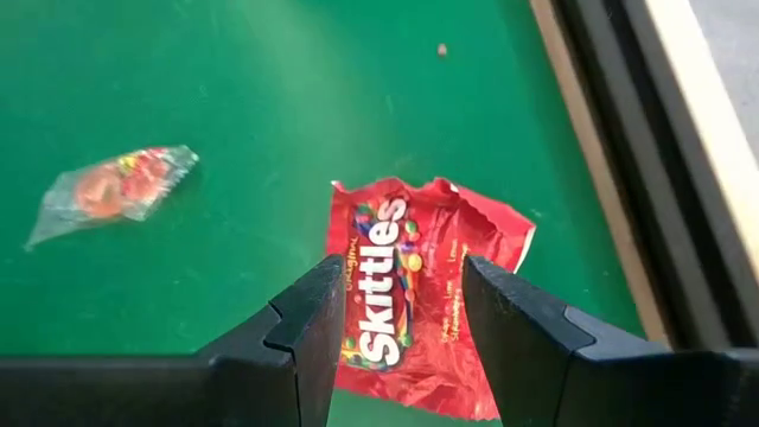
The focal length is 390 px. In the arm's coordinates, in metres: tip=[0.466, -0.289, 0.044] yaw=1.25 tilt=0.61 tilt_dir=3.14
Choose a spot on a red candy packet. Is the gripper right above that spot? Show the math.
Red candy packet: at (407, 230)
Going straight down, the gripper lands at: (422, 280)
Offset right in the image ~ -0.006 m
Offset up in the image ~ 0.017 m
Image right, in the arm's axes = (cos(yaw), sin(yaw)) = (cos(1.25), sin(1.25)) = (0.315, 0.949)
Image up, in the arm's axes = (-sin(yaw), cos(yaw)) = (-0.949, 0.315)
Move = offset right * image right + offset up * image up = -0.006 * (0.315, 0.949) + 0.017 * (-0.949, 0.315) = (-0.018, 0.000) m
New position = tip + move = (0.466, -0.289) + (-0.018, 0.000) = (0.448, -0.289) m
Length of the move = sqrt((-0.018)**2 + 0.000**2) = 0.018 m
Lined up (within 0.02 m)? 0.018 < 0.02, so yes
